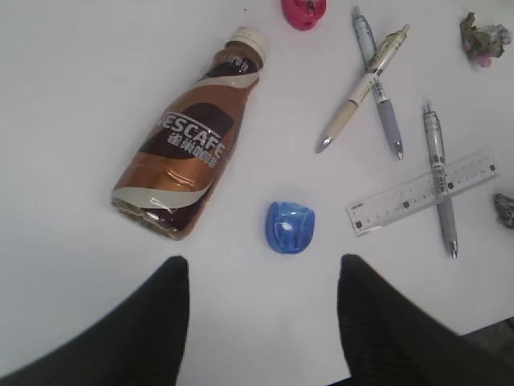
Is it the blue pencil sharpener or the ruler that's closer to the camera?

blue pencil sharpener

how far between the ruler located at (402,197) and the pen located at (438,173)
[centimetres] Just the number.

4.4

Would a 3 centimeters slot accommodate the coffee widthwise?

No.

